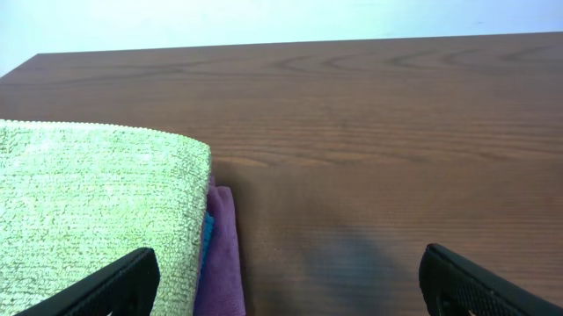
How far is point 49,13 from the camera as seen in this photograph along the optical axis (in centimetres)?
57.4

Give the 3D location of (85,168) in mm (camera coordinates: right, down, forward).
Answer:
(-115, 5, 165)

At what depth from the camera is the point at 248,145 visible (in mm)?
354

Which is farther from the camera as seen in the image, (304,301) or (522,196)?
(522,196)

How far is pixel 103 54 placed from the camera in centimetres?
59.7

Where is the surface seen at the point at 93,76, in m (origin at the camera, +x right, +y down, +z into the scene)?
(-0.350, -0.151, 0.521)

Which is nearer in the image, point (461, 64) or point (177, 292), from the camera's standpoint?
point (177, 292)

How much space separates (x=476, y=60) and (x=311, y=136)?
35.2 cm

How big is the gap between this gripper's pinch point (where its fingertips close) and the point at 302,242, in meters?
0.163

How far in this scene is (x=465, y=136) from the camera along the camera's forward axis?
34.4 centimetres

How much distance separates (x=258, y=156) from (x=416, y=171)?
0.177 m

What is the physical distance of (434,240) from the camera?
24.7 centimetres

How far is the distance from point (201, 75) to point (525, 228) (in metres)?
0.480

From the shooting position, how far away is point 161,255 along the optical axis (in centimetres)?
14.8

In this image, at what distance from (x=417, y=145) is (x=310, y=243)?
0.602ft

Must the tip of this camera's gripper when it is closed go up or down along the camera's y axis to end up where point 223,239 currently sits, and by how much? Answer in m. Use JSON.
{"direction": "down", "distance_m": 0.030}

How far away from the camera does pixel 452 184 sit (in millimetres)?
291

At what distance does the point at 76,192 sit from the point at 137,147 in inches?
1.60

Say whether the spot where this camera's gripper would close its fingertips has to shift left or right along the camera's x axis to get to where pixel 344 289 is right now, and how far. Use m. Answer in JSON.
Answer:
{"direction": "right", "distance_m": 0.048}

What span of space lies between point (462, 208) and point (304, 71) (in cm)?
32.2

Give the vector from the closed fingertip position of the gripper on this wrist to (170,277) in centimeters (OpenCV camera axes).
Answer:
(-5.6, 2.6, 4.7)

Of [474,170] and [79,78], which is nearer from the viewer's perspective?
[474,170]

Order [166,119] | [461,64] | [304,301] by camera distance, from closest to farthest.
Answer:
[304,301]
[166,119]
[461,64]

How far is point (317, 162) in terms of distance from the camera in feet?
1.066

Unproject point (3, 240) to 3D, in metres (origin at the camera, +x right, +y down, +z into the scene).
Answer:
(-0.142, 0.041, 0.144)

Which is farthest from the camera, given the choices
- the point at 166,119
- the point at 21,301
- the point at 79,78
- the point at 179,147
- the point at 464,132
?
the point at 79,78

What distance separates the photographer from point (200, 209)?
176mm
